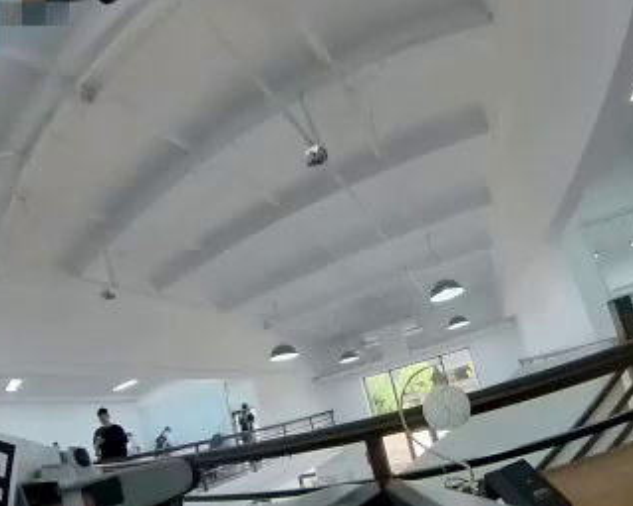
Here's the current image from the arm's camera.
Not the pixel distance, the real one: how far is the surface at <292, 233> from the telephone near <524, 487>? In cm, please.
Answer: About 461.0 centimeters
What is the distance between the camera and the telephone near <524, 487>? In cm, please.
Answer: About 43.6 centimeters
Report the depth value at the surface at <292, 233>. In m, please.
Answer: About 4.892 meters
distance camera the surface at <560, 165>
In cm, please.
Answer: About 203.5 centimeters
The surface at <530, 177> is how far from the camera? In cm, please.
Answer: About 277.5 centimeters
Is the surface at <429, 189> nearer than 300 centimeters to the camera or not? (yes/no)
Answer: No
